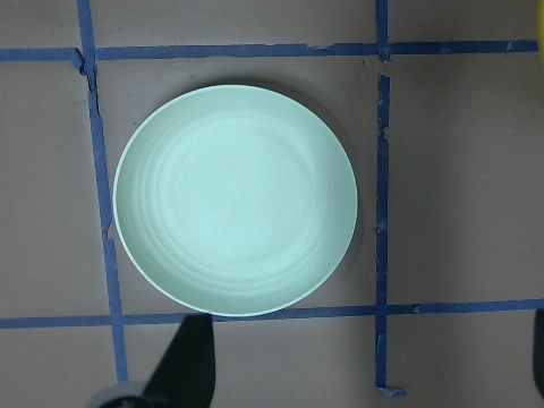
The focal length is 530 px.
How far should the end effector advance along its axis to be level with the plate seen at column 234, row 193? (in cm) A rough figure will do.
29cm along the approach axis.
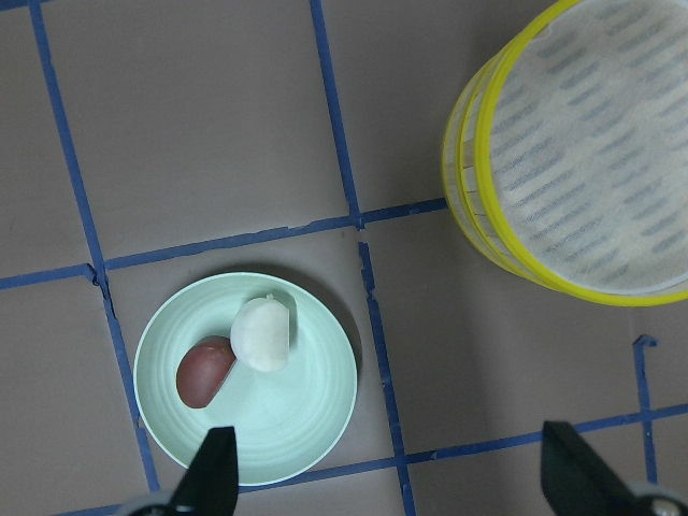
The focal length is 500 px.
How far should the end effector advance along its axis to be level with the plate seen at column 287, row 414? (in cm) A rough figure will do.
30cm along the approach axis.
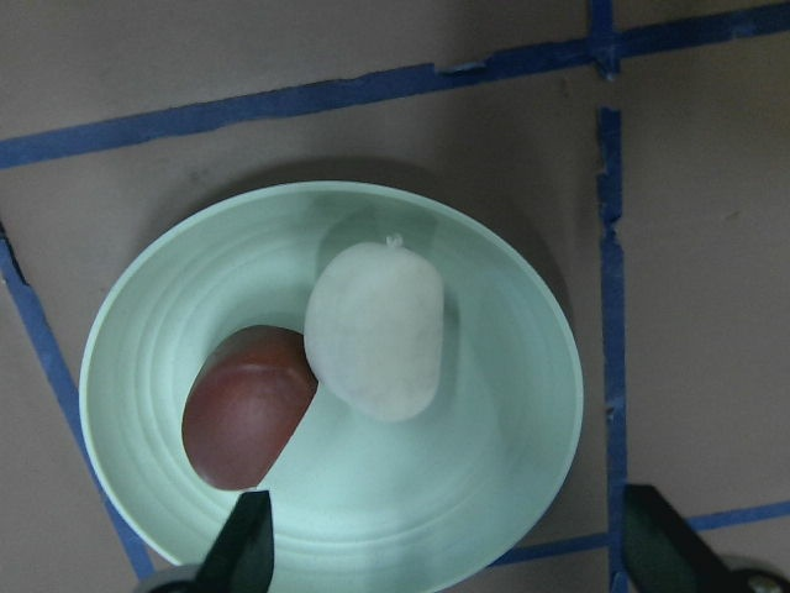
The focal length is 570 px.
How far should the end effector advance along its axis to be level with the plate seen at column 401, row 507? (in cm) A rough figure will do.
11cm along the approach axis.
